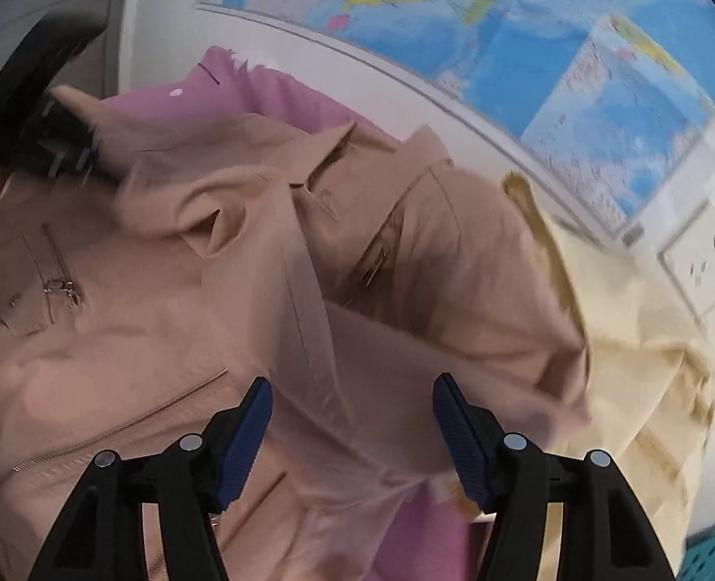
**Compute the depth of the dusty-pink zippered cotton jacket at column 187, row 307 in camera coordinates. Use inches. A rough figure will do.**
6

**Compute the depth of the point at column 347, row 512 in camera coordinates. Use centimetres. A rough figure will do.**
14

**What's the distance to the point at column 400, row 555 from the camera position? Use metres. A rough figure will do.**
0.15

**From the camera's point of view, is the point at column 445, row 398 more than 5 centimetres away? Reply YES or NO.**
YES

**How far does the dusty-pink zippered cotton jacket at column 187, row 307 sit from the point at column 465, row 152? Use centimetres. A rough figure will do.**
32

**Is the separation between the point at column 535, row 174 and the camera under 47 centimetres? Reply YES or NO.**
YES

